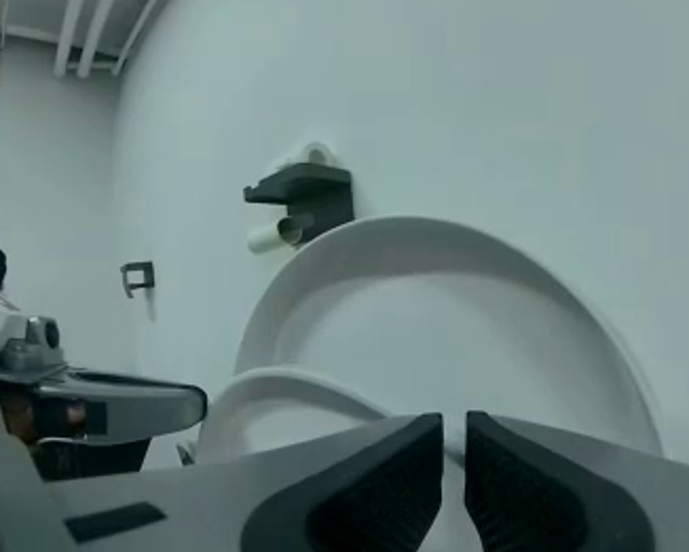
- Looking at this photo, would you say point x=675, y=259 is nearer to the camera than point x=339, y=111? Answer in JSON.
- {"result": true}
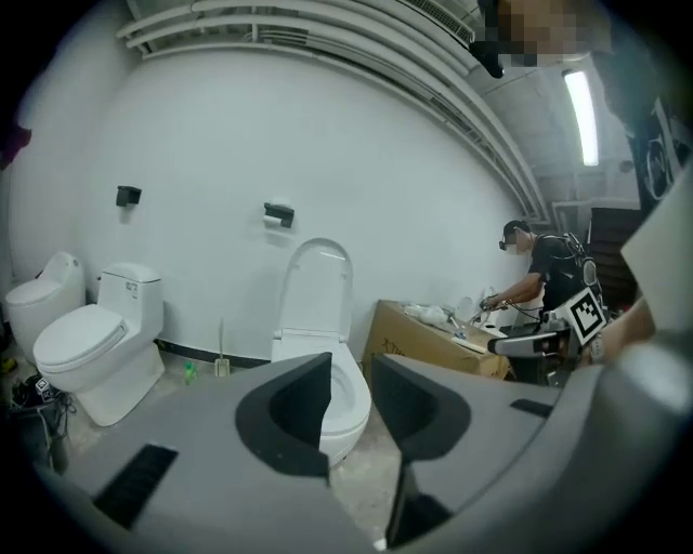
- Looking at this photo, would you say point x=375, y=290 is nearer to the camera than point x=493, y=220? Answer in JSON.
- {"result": true}
